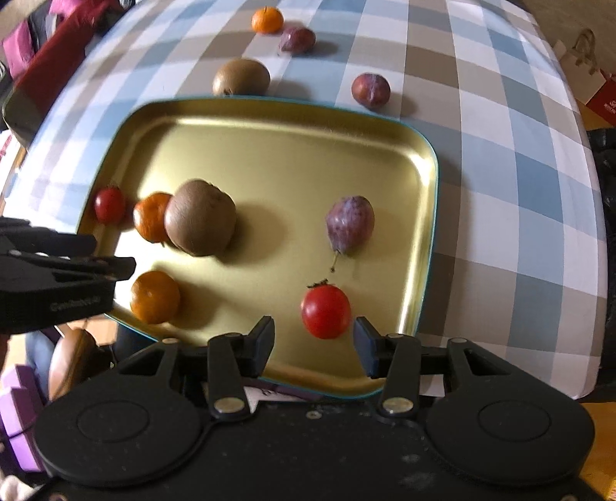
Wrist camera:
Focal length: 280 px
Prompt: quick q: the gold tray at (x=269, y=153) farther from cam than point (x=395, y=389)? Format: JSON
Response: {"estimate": true}

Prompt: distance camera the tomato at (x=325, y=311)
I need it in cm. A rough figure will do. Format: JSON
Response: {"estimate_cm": 18}

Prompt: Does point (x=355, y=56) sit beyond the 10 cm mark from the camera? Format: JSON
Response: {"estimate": true}

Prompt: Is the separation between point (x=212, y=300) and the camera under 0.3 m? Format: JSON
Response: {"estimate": true}

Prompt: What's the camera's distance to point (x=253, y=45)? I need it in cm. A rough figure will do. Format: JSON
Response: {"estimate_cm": 28}

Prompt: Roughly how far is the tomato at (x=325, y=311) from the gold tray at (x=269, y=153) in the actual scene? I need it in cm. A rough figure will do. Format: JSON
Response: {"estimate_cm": 15}

